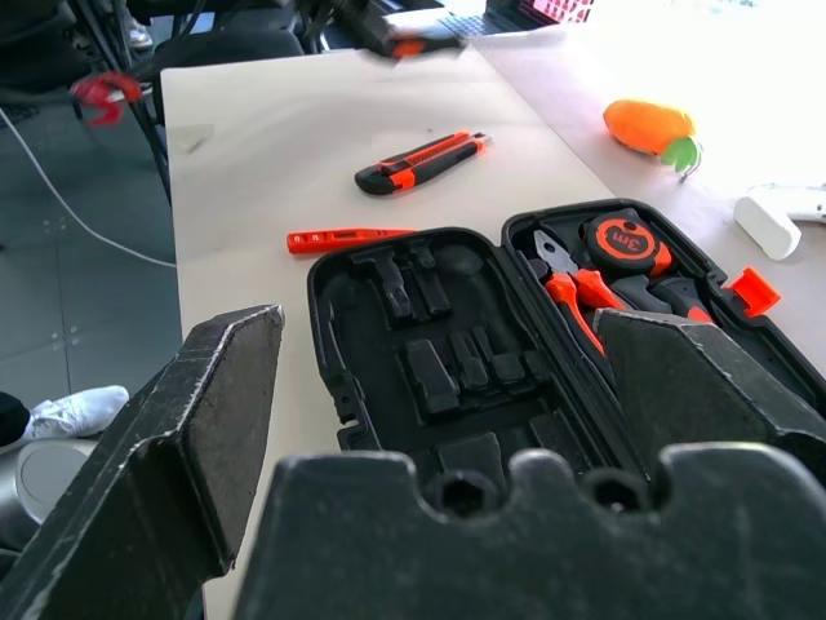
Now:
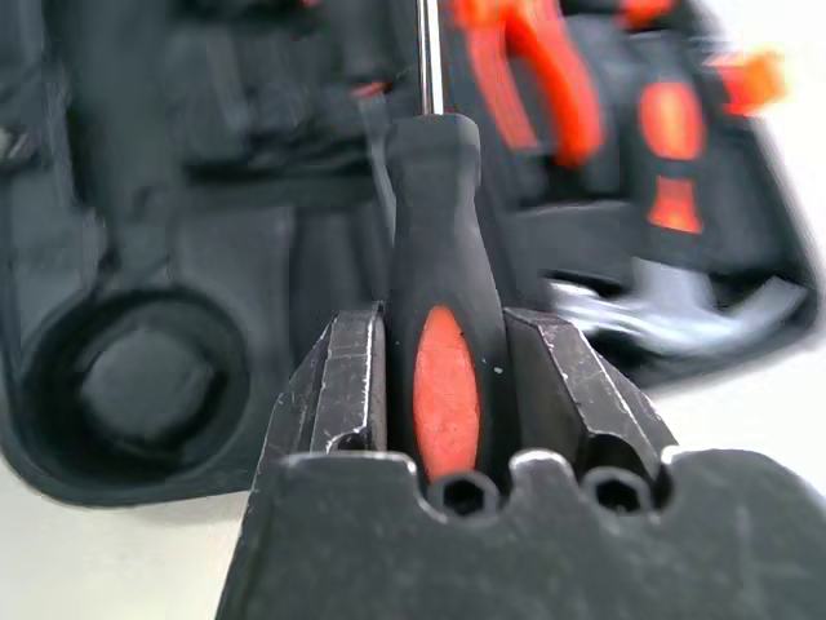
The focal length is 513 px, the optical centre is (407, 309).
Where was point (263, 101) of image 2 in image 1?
[466, 370]
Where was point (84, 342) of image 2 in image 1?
hidden
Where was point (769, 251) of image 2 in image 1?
[810, 403]
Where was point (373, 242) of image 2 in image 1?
[544, 441]
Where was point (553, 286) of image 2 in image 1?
hidden
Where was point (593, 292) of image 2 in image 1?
hidden
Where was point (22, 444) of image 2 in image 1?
hidden
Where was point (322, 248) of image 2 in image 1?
[514, 450]
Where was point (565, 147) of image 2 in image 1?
hidden
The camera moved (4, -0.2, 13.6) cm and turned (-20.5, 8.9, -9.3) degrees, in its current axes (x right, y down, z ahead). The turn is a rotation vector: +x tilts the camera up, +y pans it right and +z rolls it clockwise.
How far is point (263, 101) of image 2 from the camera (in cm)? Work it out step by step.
In image 1: (466, 370)
Lens distortion: small
With the camera's turn undone = (466, 370) rotated by (20.5, -8.9, 9.3) degrees = (390, 187)
Parallax in x = 390 − 263 = 127 px
Pixels from centre = 390 − 407 = -17 px
Depth = (focal length × move right − pixels from centre × move ahead) / parallax = (513 × 4 − (-17) × 13.6) / 127 = (2052 − (-231.2)) / 127 = 2283.2 / 127 = 18.0 cm
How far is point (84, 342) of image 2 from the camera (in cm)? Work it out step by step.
In image 1: hidden, so can't triangulate
Estimated depth ≈ 14.3 cm
